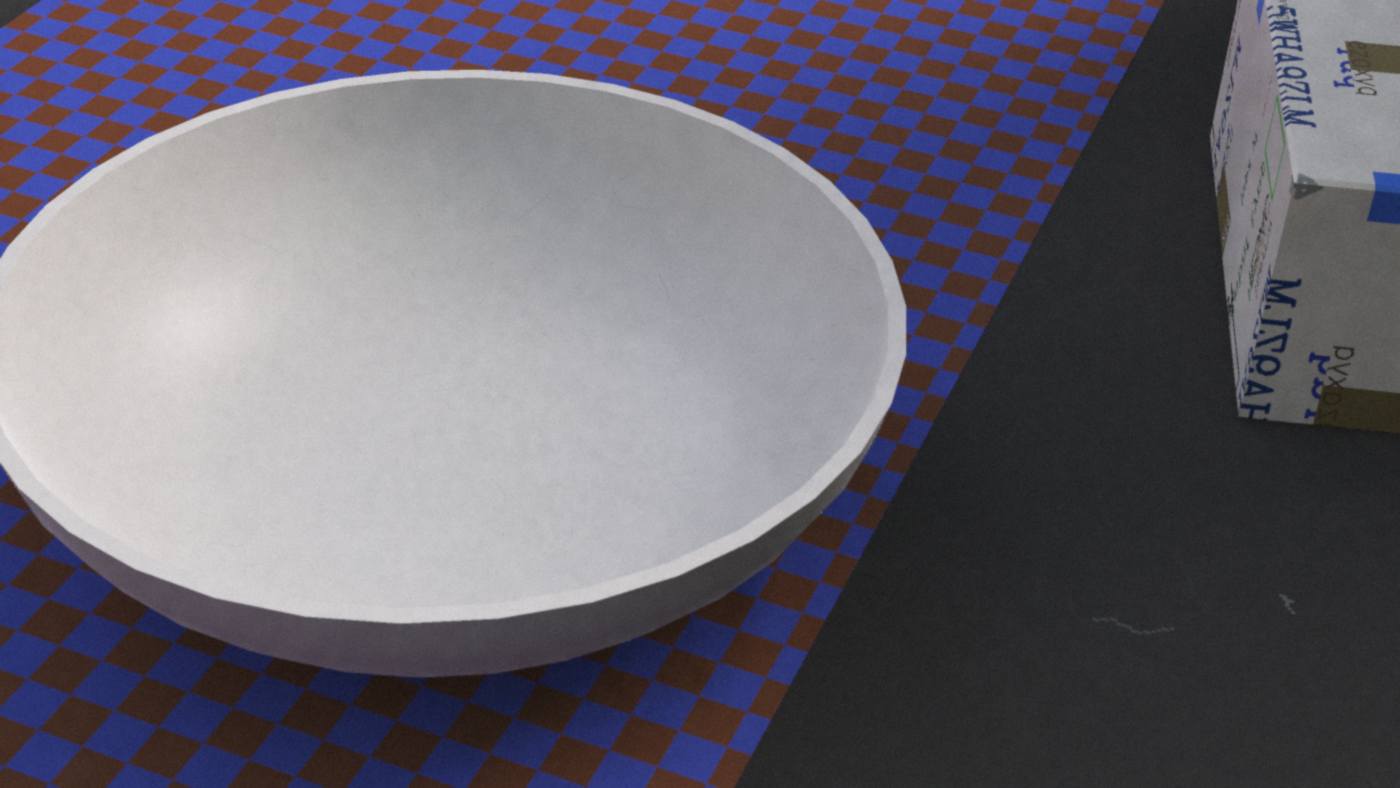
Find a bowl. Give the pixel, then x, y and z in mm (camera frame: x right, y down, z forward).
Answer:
[442, 367], at (-49, -5, 403)

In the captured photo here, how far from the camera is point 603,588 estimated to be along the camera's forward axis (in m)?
0.302

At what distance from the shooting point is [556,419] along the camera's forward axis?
391 millimetres

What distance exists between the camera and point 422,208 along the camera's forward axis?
0.418m

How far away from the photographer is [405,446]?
0.384 meters

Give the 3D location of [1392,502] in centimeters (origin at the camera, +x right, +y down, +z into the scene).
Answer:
(12.6, 2.0, 38.6)

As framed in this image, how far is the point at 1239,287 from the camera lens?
41.9 centimetres

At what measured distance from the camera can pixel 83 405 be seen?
14.40 inches

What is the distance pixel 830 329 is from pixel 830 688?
0.069 metres

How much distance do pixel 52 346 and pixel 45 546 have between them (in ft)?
0.114

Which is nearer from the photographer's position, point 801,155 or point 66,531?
point 66,531

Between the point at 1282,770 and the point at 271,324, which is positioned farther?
the point at 271,324

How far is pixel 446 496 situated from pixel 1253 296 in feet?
0.513

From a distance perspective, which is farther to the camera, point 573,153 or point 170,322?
point 573,153

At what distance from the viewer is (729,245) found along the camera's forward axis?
0.404 m

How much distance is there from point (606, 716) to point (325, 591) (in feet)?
0.174

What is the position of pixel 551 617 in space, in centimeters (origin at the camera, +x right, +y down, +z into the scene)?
(-2.1, 3.2, 30.0)

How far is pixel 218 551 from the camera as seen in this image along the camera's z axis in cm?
35.7
